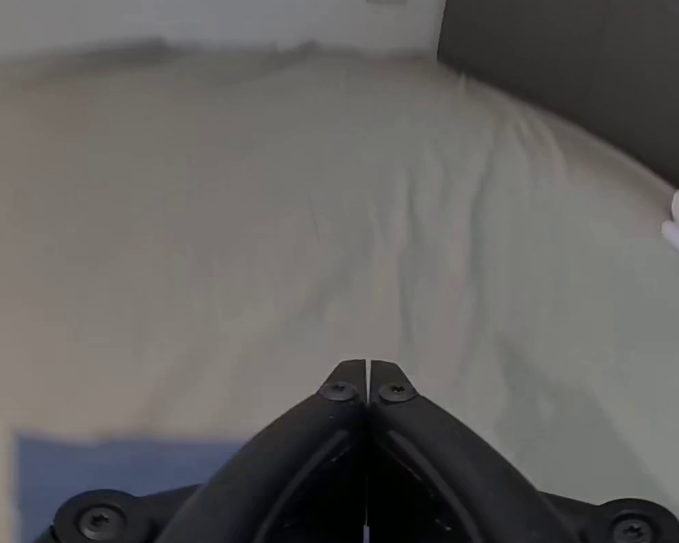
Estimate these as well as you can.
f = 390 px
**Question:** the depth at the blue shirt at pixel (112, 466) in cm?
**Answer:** 21.7 centimeters.

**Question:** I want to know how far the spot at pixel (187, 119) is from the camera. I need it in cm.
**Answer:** 63.1 centimeters.

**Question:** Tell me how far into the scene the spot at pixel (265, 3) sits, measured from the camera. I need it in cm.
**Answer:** 107.3 centimeters.

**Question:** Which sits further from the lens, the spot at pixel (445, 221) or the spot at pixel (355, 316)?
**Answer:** The spot at pixel (445, 221).

